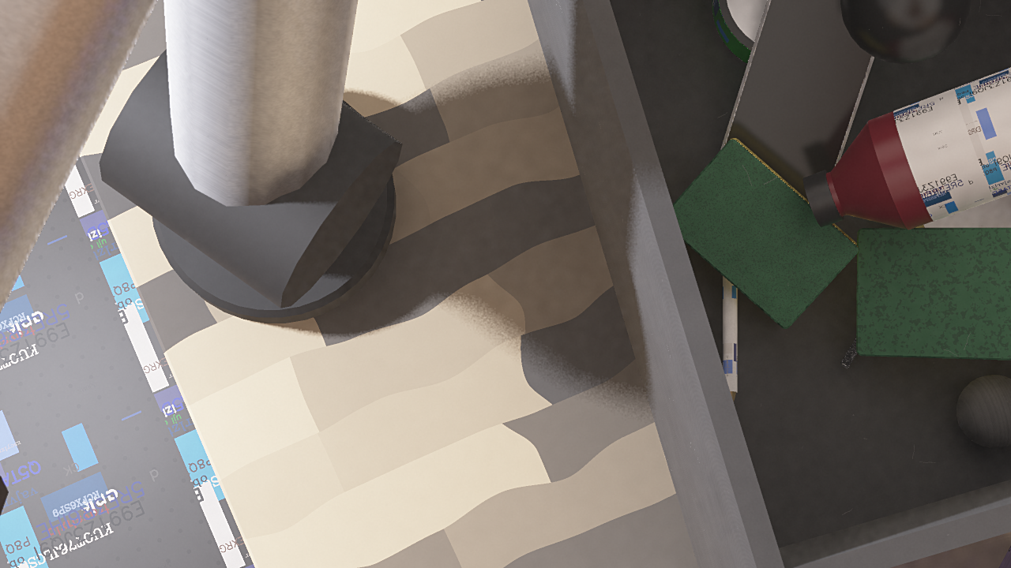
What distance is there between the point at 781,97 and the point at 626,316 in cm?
15.8

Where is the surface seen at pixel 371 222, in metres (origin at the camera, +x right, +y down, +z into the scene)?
(-0.078, -0.036, 1.040)

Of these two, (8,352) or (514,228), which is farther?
(8,352)

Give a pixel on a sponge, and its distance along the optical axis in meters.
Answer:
(761,233), 1.029 meters

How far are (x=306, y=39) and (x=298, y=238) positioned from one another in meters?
0.18

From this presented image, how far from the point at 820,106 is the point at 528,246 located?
0.628 ft

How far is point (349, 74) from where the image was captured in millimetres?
1089

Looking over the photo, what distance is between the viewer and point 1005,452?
106.0cm

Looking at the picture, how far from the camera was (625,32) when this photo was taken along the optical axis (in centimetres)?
109.3

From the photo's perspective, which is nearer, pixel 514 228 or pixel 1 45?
pixel 1 45

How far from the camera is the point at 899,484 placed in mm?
1056

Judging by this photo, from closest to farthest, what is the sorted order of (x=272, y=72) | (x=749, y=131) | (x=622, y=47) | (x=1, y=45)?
(x=1, y=45)
(x=272, y=72)
(x=622, y=47)
(x=749, y=131)

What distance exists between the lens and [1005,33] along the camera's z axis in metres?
1.10

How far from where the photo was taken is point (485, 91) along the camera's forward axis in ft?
3.57

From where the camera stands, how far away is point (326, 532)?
104.8 centimetres

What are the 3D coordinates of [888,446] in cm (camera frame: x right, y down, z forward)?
(22.7, 9.7, 105.9)

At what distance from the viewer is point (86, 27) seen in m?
0.50

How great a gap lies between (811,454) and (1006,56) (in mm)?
275
